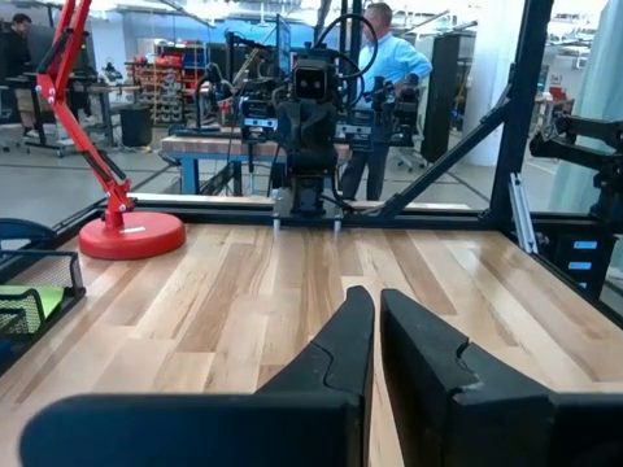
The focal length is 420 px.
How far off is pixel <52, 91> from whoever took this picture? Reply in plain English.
The camera is 26.0 inches from pixel <52, 91>.
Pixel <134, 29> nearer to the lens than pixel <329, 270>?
no
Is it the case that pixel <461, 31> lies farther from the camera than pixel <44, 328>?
yes
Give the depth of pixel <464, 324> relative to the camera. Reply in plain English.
18.1 inches or so.
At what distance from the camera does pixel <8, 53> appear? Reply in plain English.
The camera is 179.5 inches from pixel <8, 53>.
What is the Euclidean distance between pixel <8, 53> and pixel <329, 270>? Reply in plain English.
Close to 212.3 inches.
